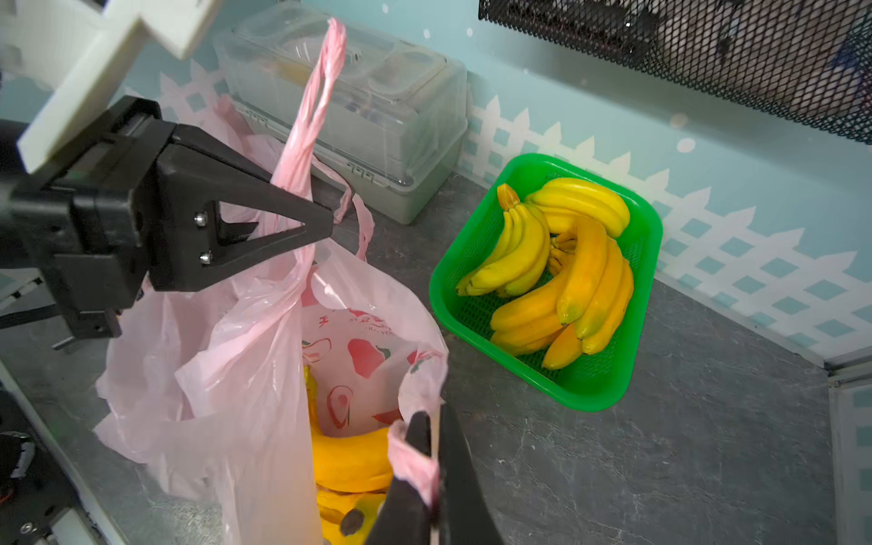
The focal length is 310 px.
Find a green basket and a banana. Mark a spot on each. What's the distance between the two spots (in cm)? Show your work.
Green basket: at (588, 384), depth ≈ 39.7 cm
Banana: at (588, 324), depth ≈ 38.6 cm
Gap across the image ≈ 7.6 cm
Depth gap = 39.7 - 38.6 = 1.1 cm
Straight-line distance = √(gap across the image² + depth gap²) = √(7.6² + 1.1²) = 7.7 cm
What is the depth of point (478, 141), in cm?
64.6
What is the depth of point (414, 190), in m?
0.511
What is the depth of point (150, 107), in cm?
15.5
